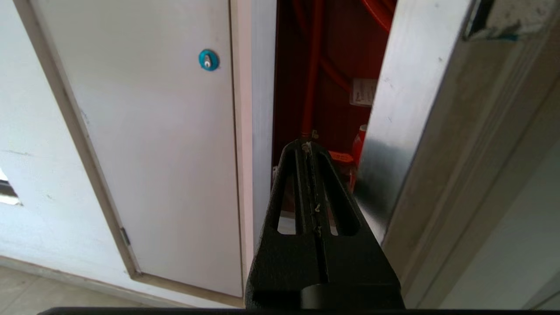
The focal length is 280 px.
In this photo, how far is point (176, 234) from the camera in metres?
1.098

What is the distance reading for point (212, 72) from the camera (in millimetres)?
702

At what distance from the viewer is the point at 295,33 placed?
20.90 inches

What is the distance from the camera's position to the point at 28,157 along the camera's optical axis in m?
0.996

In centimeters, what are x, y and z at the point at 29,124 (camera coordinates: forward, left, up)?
(90.3, 81.0, 11.1)

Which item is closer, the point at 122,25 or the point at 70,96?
the point at 122,25

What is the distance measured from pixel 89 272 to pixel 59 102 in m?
0.947

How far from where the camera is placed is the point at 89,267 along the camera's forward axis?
1340 millimetres

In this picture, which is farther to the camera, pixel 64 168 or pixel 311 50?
pixel 64 168

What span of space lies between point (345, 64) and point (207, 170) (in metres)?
0.524

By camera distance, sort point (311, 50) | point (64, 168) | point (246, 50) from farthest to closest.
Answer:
point (64, 168), point (246, 50), point (311, 50)

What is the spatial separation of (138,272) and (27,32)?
1.042 meters

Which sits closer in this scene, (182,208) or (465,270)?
(465,270)

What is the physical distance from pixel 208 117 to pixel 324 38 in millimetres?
378

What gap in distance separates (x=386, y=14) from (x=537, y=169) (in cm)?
36.7

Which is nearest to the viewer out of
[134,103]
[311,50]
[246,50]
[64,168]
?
[311,50]

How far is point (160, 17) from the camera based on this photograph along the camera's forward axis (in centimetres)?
65.6

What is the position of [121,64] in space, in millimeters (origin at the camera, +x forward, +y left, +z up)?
(747, 425, 249)

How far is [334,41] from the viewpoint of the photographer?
561 millimetres

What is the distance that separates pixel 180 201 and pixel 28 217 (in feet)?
2.585

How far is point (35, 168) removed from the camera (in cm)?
102.1

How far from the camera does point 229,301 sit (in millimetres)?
1240

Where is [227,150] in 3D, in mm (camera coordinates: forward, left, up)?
(822, 156, 25)
